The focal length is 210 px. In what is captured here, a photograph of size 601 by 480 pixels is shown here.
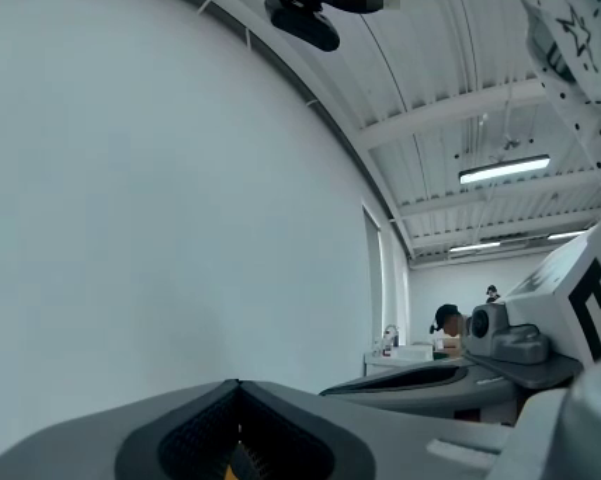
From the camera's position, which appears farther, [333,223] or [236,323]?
[333,223]

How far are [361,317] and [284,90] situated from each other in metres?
1.69

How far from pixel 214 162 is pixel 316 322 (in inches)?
32.54

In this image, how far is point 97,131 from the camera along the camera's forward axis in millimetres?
344

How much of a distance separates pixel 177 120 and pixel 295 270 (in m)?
0.72

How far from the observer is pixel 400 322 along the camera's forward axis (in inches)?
144.22

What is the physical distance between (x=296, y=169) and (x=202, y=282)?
0.83 metres

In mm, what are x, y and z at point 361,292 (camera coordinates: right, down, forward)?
(492, 401, 1667)

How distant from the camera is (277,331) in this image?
0.73 meters

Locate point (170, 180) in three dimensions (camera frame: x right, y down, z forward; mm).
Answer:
(-336, -175, 499)

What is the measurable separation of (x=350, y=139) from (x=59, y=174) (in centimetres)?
227.5

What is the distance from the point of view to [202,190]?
0.59 meters

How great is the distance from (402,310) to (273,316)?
12.672 feet

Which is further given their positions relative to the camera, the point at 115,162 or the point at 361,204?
the point at 361,204

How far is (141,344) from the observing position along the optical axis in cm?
33.2

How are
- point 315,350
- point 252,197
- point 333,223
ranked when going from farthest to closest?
point 333,223 → point 315,350 → point 252,197

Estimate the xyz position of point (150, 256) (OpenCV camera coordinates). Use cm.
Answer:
(-34.1, 2.7, 40.8)

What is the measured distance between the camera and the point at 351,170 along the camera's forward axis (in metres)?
2.19

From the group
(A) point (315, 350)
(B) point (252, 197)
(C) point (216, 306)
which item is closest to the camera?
(C) point (216, 306)

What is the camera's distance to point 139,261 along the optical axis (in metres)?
0.38

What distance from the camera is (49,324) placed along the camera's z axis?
18.8cm

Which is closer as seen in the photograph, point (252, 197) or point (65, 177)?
point (65, 177)

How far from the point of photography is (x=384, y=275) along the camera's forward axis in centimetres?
343.6
